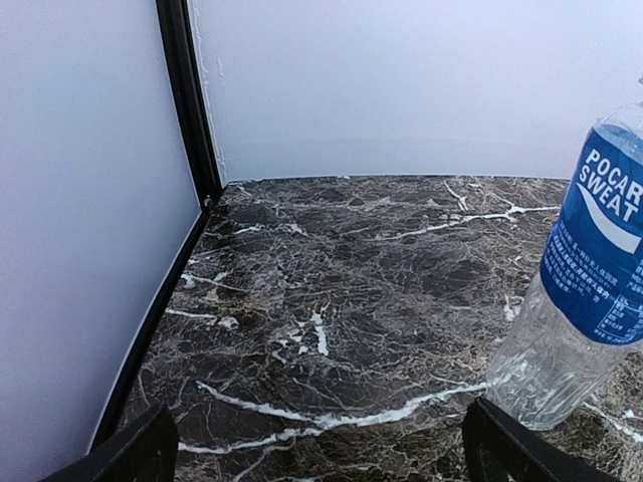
Lining my fingers up with the blue-labelled bottle takes a sideways move of ten centimetres to the right.
Lining my fingers up with the glossy blue label takes a sideways move of ten centimetres to the right.
Looking through the camera, the blue-labelled bottle is about eleven centimetres away.
The end-effector-frame vertical offset from the gripper line to the glossy blue label comes out to four centimetres up.
Moving straight along its axis, the tool tip reaches the level of the glossy blue label after two centimetres.
